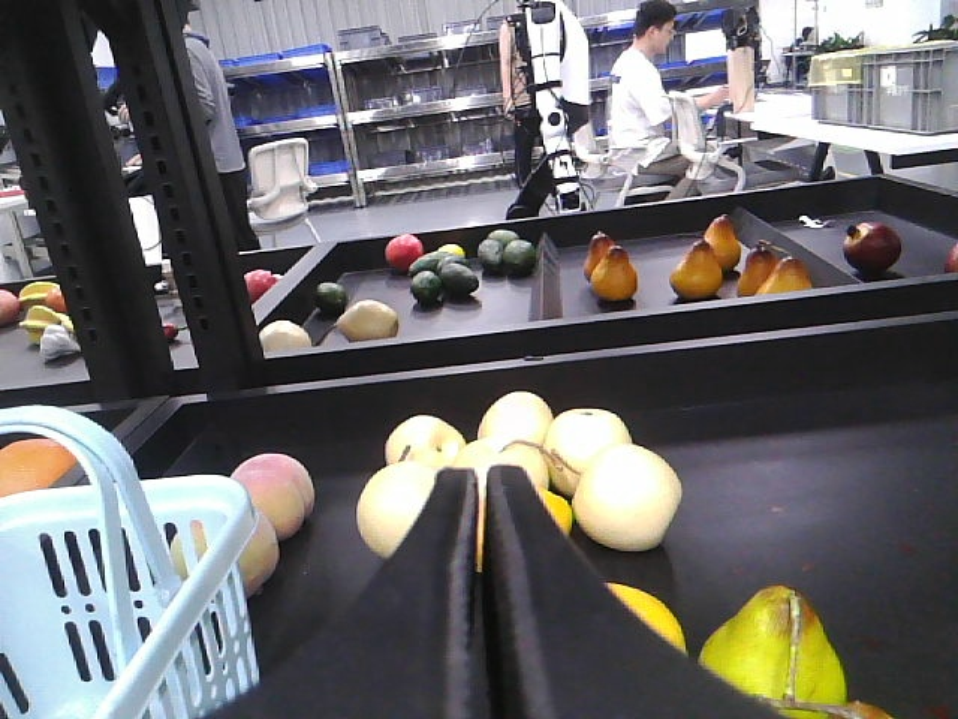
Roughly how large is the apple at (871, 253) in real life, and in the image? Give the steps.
Real span ~ 7.6 cm
Edges: (871, 222), (871, 273)
Apparent span = 273 - 222 = 51 px
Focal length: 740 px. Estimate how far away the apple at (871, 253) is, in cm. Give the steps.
Depth = focal length * real span / apparent span = 740 * 7.6 / 51 = 110.3 cm
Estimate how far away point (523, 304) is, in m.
1.236
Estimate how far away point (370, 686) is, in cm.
6.1
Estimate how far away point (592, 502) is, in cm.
56.6
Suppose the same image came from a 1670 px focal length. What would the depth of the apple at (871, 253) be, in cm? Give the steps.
Depth = focal length * real span / apparent span = 1670 * 7.6 / 51 = 248.9 cm
